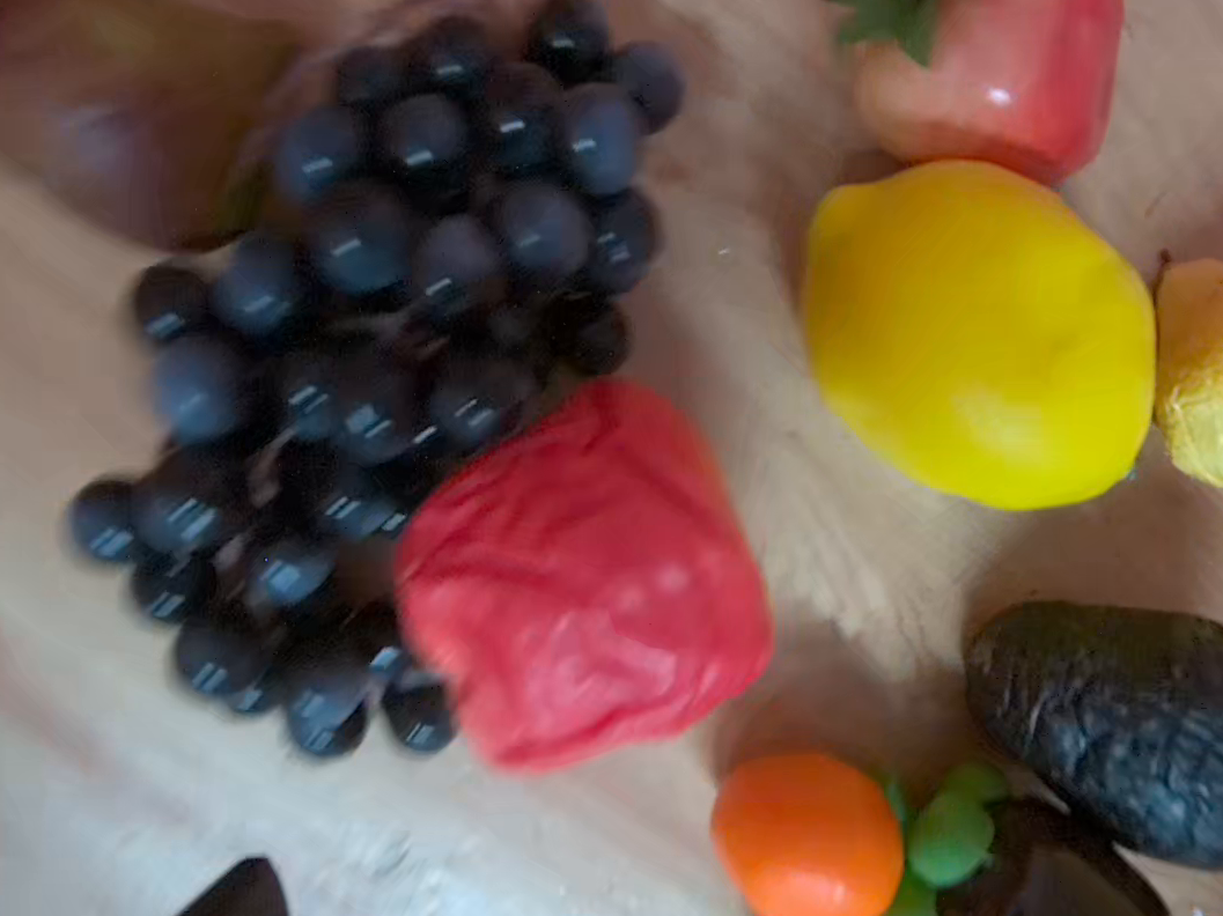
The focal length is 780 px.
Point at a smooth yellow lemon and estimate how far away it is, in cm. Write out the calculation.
Position in the image: (977, 317)
Edges: (805, 334), (1154, 334)
Size in pixels = 1154 − 805 = 349 px
Actual size ≈ 7.1 cm
Depth = focal length × actual size / size in pixels = 780 × 7.1 / 349 = 15.9 cm
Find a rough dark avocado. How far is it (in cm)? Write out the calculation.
Position in the image: (1178, 731)
Edges: (1113, 836), (1198, 618)
Size in pixels = √((1198 − 1113)² + (836 − 618)²) = 234 px
Actual size ≈ 5.1 cm
Depth = focal length × actual size / size in pixels = 780 × 5.1 / 234 = 17.0 cm
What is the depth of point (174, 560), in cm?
15.6
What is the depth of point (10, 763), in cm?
17.8
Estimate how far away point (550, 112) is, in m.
0.15
